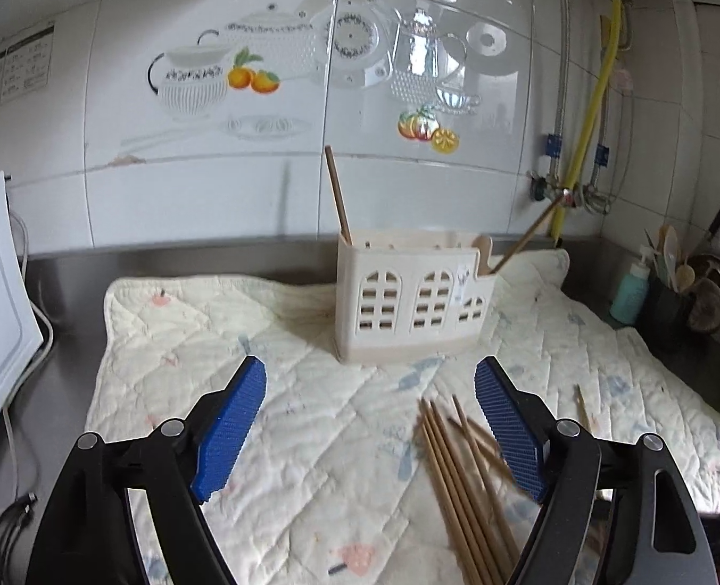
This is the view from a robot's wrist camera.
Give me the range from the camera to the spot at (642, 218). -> Approximately 50.2 cm
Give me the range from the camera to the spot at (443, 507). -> Approximately 21.5 cm
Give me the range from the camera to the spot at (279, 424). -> Approximately 28.4 cm
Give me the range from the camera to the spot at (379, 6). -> Approximately 30.6 cm
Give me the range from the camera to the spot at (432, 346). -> Approximately 39.0 cm
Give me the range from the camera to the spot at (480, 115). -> Approximately 41.8 cm
